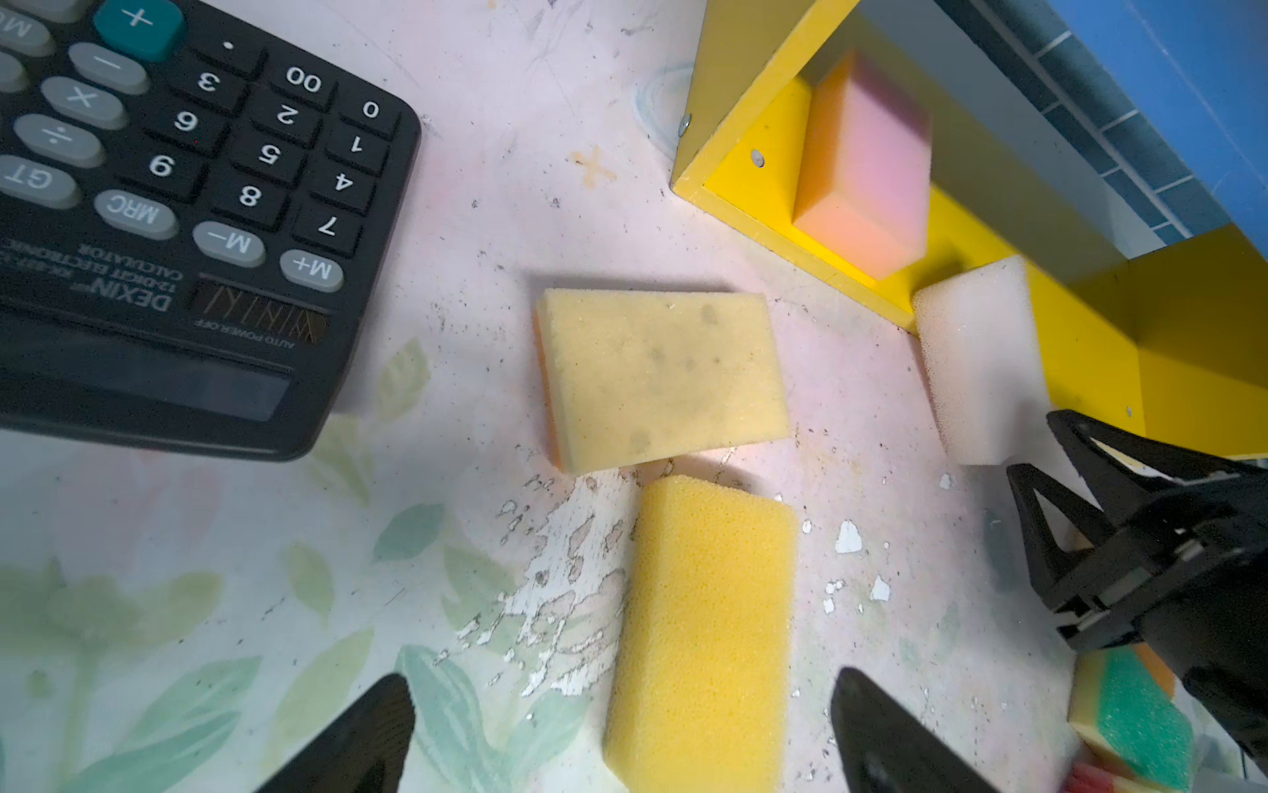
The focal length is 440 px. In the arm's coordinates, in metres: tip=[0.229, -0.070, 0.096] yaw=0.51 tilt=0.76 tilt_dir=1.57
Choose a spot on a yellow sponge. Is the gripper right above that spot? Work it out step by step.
Yellow sponge: pixel (701, 619)
Going straight down, the gripper lands at: (513, 614)
Gap right in the picture ≈ 0.068 m
Gap up in the picture ≈ -0.004 m
Picture right, in the arm's axes = (cos(yaw), sin(yaw)) = (cos(0.51), sin(0.51)) = (0.873, 0.488)
Picture up, in the arm's axes = (-sin(yaw), cos(yaw)) = (-0.488, 0.873)
Move = gap right * picture right + gap up * picture up = 0.068 * (0.873, 0.488) + (-0.004) * (-0.488, 0.873) = (0.061, 0.030) m
Target = tip + move = (0.229, -0.070) + (0.061, 0.030) = (0.290, -0.040) m
Distance to move = sqrt(0.061^2 + 0.030^2) = 0.068 m
Lined up (within 0.02 m)? 0.068 >= 0.02, so no
